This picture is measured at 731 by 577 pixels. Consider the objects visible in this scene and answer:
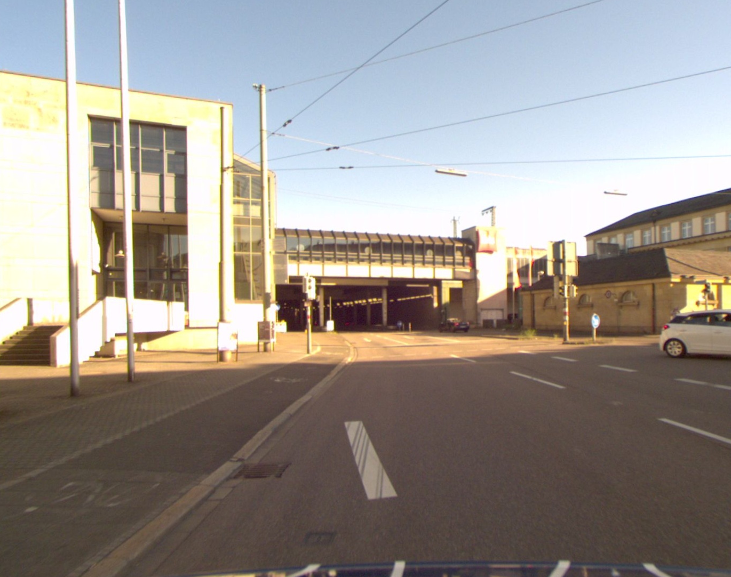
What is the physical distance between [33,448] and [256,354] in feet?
44.6

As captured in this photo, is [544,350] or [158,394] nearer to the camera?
[158,394]

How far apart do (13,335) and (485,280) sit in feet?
145

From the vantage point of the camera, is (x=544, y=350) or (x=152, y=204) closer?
(x=544, y=350)

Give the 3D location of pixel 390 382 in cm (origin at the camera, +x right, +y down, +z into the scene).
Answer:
(66, 236, 1191)

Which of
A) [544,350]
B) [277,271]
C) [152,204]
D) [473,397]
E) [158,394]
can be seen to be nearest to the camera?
[473,397]

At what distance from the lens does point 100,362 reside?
1724cm

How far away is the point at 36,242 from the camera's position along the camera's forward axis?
2097 cm

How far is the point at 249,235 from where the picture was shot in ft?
99.7

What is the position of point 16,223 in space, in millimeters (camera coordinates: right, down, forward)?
(-13904, -2507, 20826)

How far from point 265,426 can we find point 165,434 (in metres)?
1.37

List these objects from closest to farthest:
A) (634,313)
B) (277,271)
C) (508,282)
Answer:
(277,271) < (634,313) < (508,282)

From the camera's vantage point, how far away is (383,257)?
50.0 meters

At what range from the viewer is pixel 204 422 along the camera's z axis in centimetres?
765

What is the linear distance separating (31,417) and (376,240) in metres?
43.0

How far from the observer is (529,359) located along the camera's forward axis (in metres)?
15.9

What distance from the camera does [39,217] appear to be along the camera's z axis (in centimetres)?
2106

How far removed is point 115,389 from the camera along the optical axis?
438 inches

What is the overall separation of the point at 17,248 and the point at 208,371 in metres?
12.4

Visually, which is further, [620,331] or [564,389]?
[620,331]

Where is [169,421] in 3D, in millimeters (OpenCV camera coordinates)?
(-2990, 2073, 7639)

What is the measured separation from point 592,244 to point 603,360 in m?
63.0

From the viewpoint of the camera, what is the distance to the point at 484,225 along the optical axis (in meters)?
53.7
